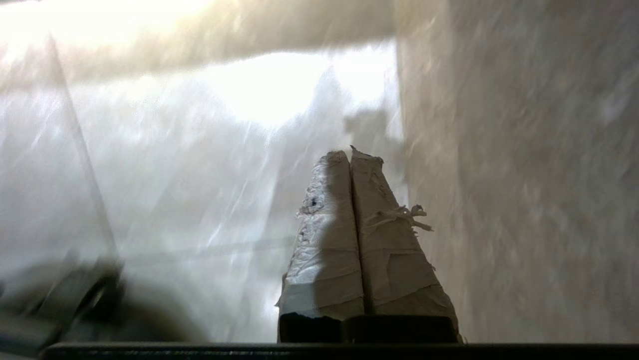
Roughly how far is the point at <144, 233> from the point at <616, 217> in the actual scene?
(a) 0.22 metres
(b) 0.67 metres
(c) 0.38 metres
(b)
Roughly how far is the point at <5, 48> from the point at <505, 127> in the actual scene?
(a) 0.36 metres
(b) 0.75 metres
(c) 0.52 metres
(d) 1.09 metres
(b)
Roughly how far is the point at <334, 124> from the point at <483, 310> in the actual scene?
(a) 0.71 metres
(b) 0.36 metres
(b)
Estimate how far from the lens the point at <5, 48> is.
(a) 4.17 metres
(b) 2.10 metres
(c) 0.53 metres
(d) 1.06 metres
(c)
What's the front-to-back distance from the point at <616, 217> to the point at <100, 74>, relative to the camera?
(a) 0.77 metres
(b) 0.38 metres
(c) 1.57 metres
(b)
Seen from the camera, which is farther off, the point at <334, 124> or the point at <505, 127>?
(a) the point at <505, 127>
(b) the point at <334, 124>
(b)
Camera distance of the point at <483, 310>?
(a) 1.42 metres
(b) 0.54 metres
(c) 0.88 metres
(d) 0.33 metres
(d)
